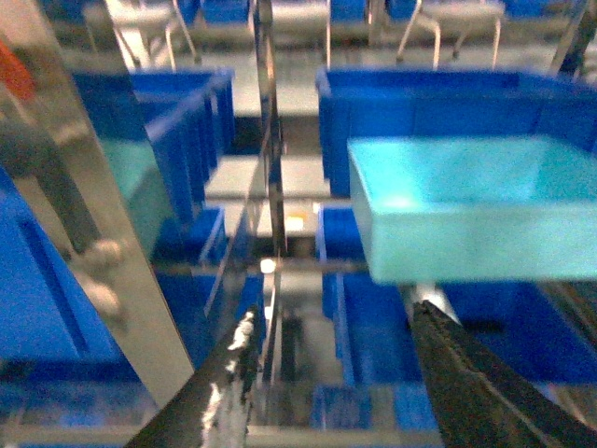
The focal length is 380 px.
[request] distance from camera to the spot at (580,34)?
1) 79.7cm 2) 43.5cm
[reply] 1
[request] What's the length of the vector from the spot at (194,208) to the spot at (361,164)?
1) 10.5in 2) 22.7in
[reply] 1
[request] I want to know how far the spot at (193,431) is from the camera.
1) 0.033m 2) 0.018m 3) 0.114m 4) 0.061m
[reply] 4
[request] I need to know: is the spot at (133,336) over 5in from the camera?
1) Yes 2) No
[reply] 1
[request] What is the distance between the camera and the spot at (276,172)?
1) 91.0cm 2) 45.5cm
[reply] 1
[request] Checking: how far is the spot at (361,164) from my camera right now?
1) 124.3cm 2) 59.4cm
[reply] 2
